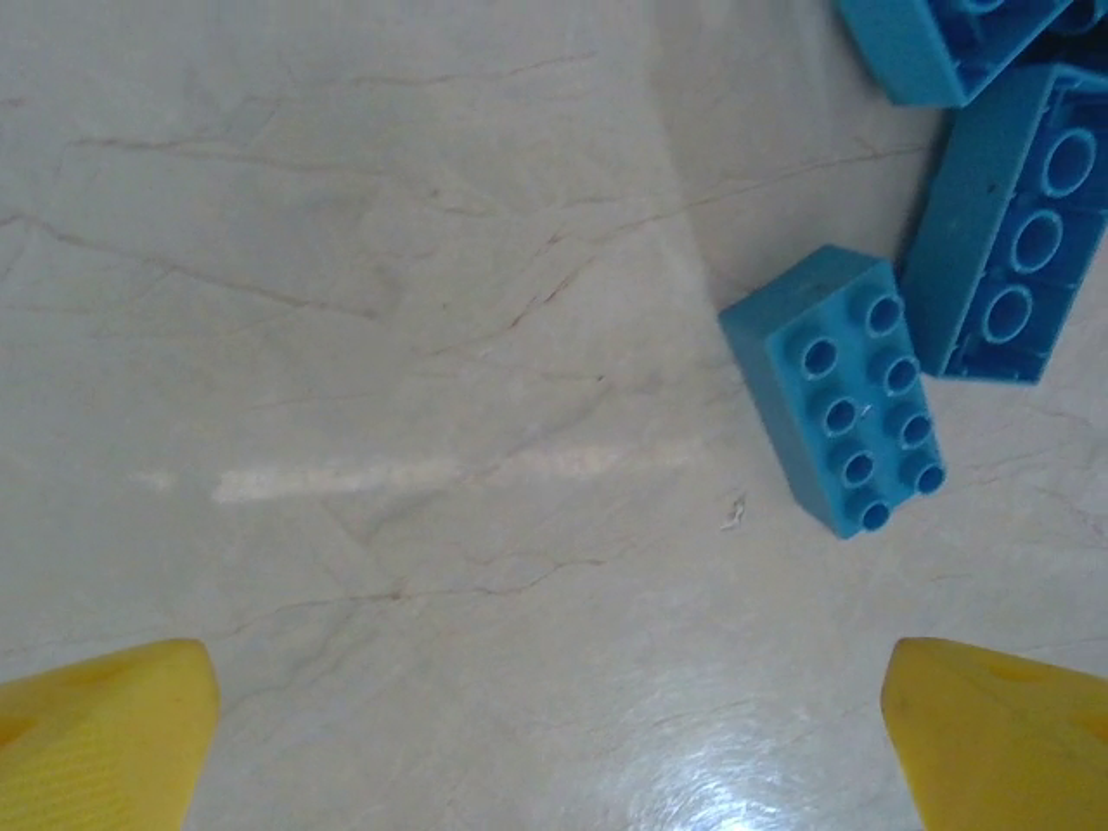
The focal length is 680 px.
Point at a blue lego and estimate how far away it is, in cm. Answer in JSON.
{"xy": [818, 338], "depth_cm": 13.6}
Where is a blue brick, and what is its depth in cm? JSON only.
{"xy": [932, 52], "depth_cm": 12.0}
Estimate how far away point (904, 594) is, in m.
0.213
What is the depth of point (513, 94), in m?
0.124
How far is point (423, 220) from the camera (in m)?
0.129
